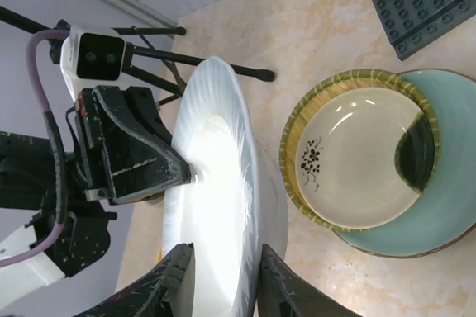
[request] Distance from the jaw tips to the cream plate near column 359, row 191 along the approach axis, in cm?
[reply] 17.8 cm.
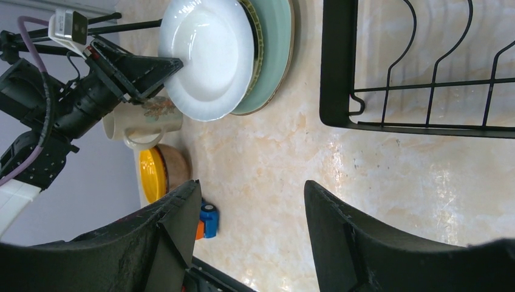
[request] Distance from the jaw tips to the dish rack near column 338, row 92 along the approach axis, in cm?
[reply] 11.3 cm.
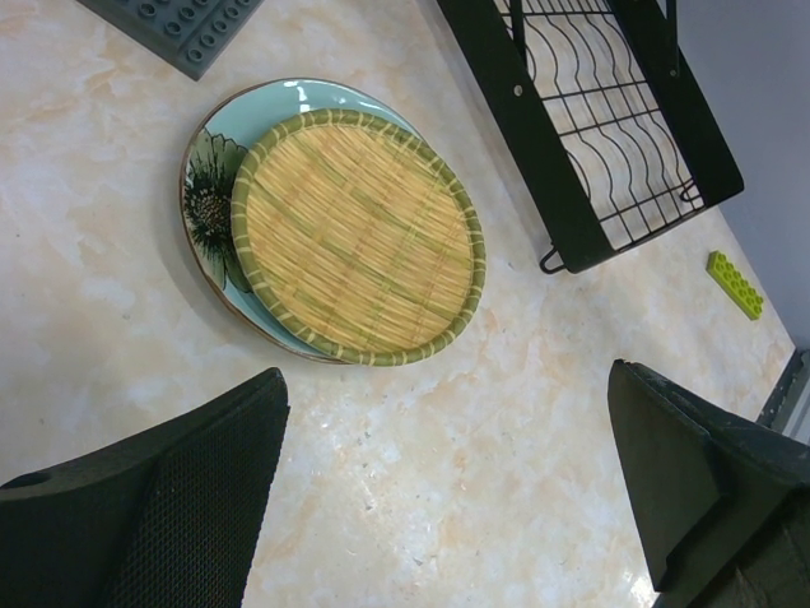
[request] Distance from the jaw tips to the mint-green plate near column 264, row 105 along the approach axis, in cm?
[reply] 24.8 cm.
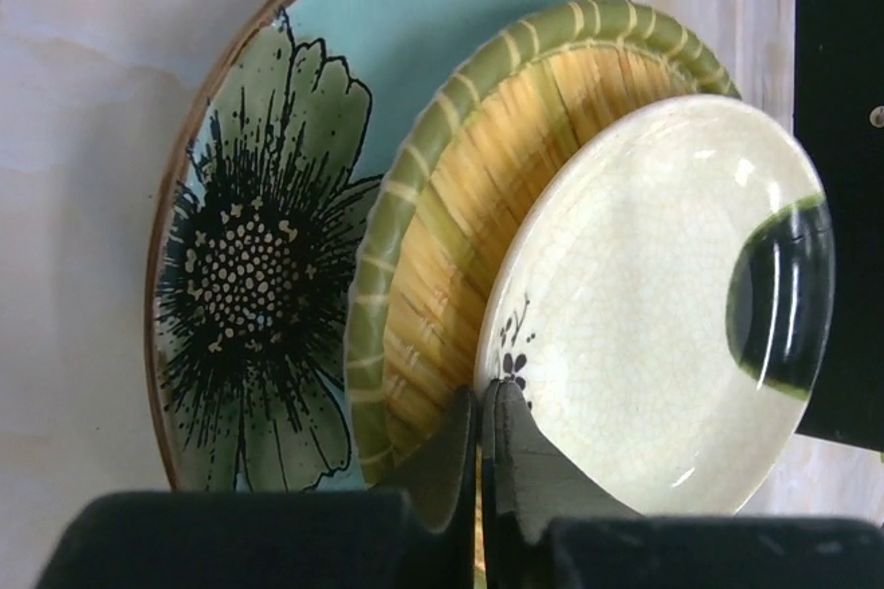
[request] Distance from the jaw tips to the white round plate near column 659, row 314 along the approach axis, in cm?
[reply] 4.6 cm.
